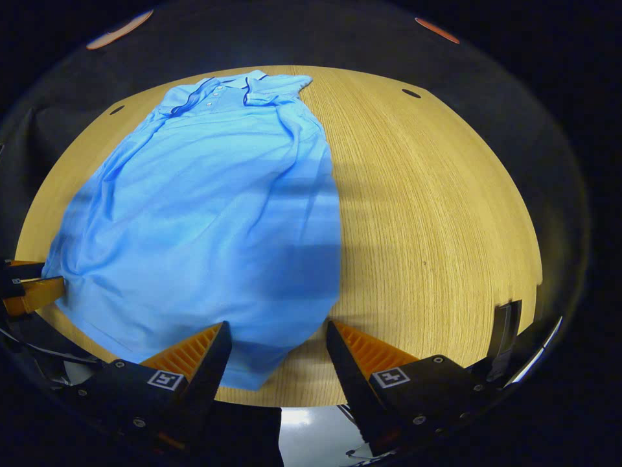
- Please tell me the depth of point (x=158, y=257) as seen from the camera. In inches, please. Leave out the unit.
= 5
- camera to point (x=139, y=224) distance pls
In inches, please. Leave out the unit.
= 6
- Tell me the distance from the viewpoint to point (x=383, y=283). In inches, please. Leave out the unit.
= 6
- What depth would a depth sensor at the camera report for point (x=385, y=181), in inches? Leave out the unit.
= 8
